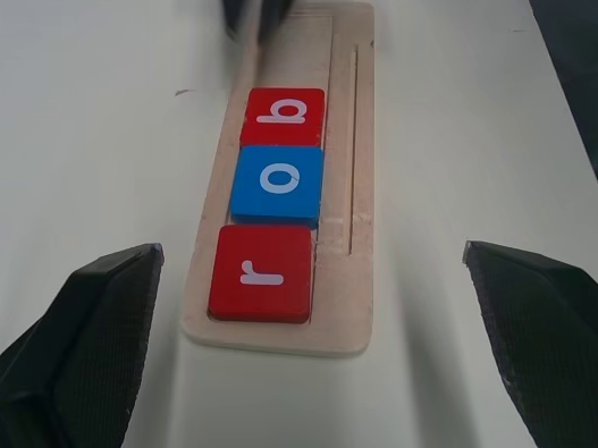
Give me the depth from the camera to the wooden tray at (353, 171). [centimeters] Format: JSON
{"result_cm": 15.1}
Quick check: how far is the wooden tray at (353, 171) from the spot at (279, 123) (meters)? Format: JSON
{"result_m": 0.032}
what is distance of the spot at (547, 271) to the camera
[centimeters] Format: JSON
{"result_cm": 7.8}
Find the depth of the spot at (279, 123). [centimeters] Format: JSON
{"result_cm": 15.9}
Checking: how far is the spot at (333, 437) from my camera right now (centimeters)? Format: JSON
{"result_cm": 11.4}
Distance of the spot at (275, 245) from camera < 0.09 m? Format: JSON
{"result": false}
